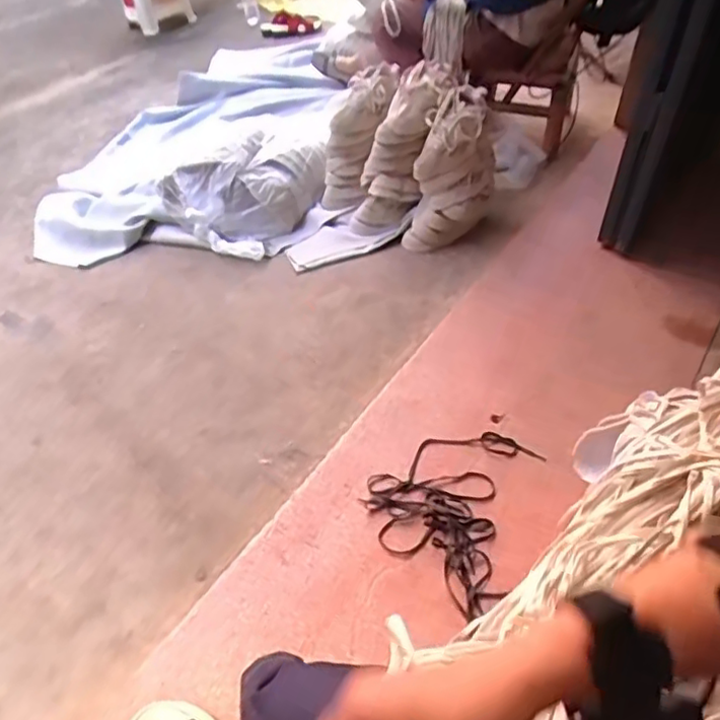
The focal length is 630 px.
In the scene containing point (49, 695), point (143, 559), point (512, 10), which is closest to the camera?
point (49, 695)

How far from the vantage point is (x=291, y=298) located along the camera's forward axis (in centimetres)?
154.5

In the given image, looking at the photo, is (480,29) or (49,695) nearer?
(49,695)

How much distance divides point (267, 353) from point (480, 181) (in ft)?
2.35

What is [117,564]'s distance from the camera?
1009mm

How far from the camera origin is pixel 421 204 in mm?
1672

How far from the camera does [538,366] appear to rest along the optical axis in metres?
1.29

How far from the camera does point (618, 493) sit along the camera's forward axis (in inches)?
29.12

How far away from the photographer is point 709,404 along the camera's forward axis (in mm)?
758

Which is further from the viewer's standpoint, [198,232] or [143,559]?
[198,232]

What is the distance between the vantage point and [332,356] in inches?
52.43

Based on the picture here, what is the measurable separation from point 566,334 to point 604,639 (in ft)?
3.57

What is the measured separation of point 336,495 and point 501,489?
28.2 centimetres

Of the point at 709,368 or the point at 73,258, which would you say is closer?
the point at 709,368

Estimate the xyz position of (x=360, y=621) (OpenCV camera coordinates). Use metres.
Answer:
(0.001, 0.377, 0.907)

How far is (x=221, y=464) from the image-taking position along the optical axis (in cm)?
114.2

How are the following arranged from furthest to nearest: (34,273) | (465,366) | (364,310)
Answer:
(34,273)
(364,310)
(465,366)

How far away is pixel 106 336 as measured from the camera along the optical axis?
1.50m

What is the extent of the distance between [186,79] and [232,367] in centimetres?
159.2

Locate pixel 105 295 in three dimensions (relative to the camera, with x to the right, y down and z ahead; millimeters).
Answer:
(-643, -163, 1590)

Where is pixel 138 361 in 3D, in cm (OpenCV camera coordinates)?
(-48.7, 0.3, 138.2)

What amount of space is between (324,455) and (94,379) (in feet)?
1.85

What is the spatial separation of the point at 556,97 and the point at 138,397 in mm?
1580
